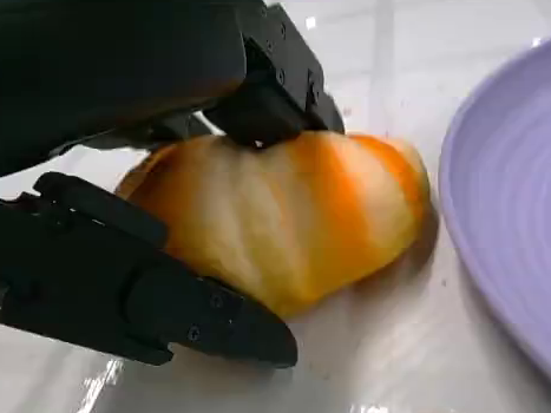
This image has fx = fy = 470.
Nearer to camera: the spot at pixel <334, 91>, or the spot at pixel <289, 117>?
spot at pixel <289, 117>
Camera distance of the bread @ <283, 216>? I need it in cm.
12.8
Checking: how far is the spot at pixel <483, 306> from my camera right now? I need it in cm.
13.5
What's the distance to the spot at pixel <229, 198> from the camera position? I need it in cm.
12.6
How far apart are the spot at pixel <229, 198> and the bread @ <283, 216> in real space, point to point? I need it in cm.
1.6
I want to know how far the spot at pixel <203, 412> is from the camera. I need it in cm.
13.2
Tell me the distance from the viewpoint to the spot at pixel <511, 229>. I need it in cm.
13.9
